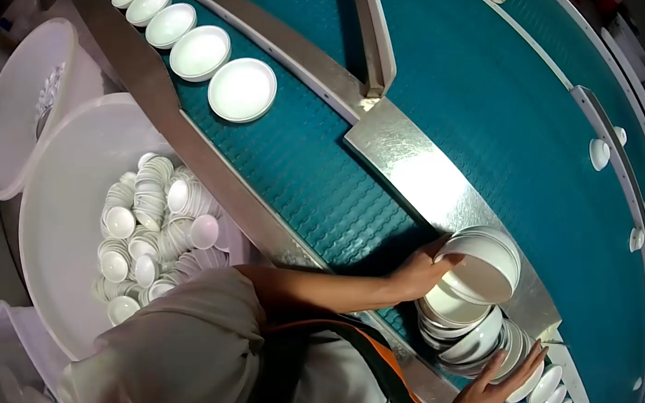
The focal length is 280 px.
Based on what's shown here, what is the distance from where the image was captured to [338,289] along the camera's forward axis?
1.070 ft

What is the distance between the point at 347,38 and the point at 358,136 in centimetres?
22.4

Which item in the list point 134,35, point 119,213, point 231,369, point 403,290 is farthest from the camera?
point 119,213

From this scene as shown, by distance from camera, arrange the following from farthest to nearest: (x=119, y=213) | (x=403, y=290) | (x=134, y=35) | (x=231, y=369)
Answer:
(x=119, y=213) > (x=134, y=35) > (x=403, y=290) > (x=231, y=369)

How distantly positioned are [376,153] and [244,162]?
21.9 cm

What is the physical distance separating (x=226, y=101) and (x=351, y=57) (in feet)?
0.82

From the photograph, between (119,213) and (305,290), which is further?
(119,213)

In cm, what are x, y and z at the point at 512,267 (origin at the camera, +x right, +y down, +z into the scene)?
(22.0, 8.1, 26.7)

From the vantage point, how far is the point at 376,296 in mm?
321

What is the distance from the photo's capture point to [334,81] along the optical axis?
0.43 meters

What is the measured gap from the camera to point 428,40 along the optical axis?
48.4 centimetres

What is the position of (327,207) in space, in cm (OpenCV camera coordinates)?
(0.9, 1.0, 45.8)

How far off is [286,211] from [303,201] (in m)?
0.03

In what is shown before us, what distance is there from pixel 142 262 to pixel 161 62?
68.5 centimetres

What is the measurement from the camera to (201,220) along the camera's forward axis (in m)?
0.83

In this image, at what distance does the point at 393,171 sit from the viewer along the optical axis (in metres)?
0.43

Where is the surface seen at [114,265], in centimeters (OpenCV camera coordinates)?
(-70.9, 24.7, 77.2)

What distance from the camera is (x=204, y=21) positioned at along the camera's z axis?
1.557ft

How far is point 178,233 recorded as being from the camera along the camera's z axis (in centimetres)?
83.4

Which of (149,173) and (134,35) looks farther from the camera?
(149,173)

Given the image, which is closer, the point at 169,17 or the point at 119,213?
the point at 169,17

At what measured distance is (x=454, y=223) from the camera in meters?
0.42

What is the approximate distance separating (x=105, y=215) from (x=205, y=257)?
0.46 m
